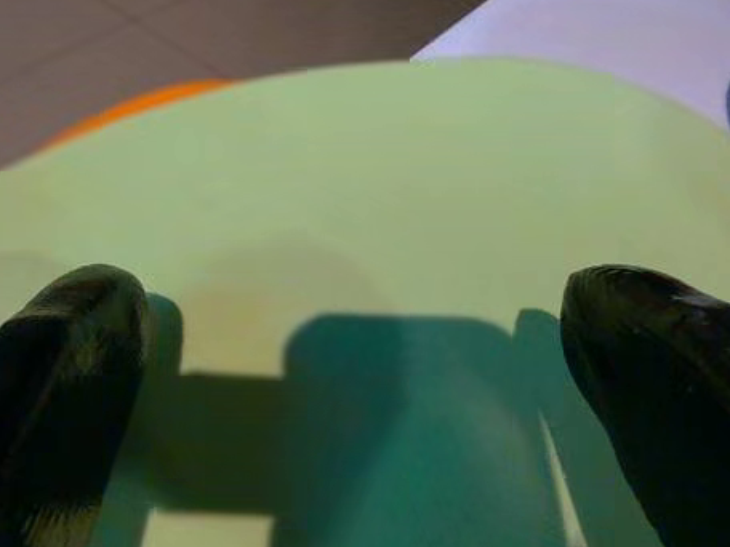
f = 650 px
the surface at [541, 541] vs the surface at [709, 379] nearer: the surface at [709, 379]
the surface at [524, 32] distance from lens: 25 centimetres
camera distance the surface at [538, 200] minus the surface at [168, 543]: 6 centimetres
